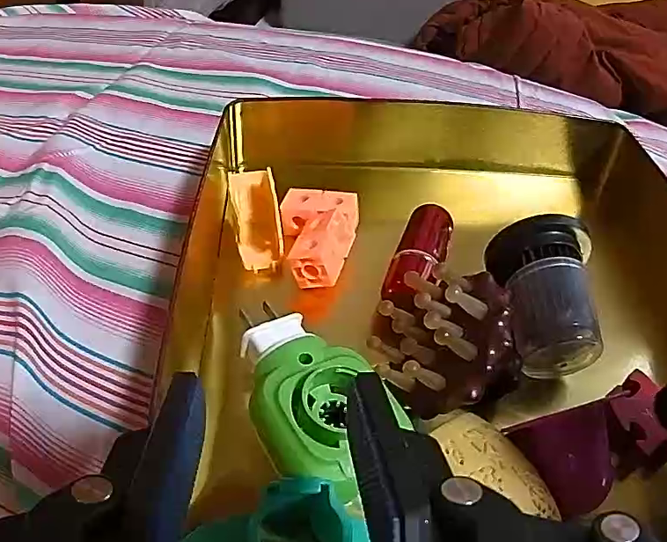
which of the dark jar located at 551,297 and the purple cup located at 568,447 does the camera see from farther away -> the dark jar
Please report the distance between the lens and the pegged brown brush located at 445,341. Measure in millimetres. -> 196 mm
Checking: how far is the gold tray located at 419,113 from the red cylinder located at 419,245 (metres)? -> 0.110 m
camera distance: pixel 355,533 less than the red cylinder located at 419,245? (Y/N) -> Y
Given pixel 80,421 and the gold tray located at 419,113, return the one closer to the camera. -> pixel 80,421
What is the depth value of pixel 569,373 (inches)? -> 9.6 in
